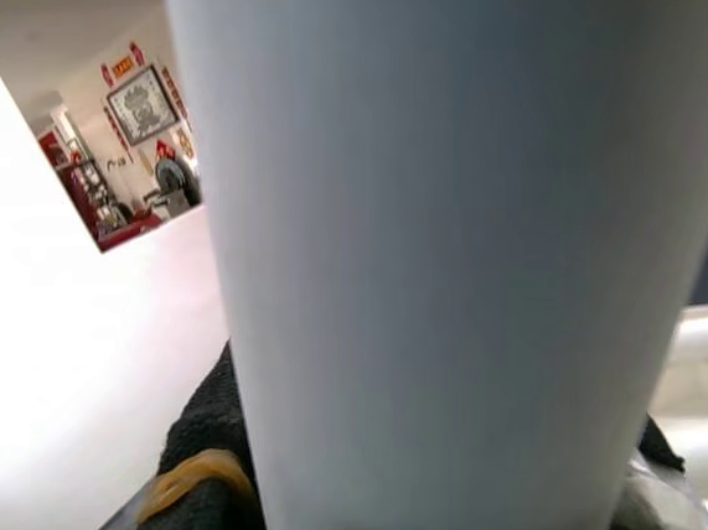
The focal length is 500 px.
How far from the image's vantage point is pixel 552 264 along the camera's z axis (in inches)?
1.85

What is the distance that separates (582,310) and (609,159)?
1.5cm

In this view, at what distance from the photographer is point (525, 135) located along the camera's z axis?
1.65 inches

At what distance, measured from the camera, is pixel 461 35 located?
1.55 inches

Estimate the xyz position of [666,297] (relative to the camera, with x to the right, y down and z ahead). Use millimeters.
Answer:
(34, 4, 54)

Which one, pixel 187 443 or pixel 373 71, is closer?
pixel 373 71

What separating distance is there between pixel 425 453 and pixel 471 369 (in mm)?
13

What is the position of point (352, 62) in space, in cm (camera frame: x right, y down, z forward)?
(0.0, -1.7, 4.1)

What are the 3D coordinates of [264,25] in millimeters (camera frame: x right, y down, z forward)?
(-8, -21, 43)

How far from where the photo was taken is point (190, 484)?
0.201 feet

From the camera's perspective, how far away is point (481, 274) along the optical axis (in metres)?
0.05

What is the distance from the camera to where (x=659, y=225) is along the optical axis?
0.158 feet

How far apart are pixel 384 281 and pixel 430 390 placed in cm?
1.4

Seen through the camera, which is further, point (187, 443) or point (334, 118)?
point (187, 443)

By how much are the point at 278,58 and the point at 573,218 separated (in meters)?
0.03

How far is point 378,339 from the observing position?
1.98 inches

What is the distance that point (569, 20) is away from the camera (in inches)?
1.56

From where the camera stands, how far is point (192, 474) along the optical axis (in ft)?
0.20
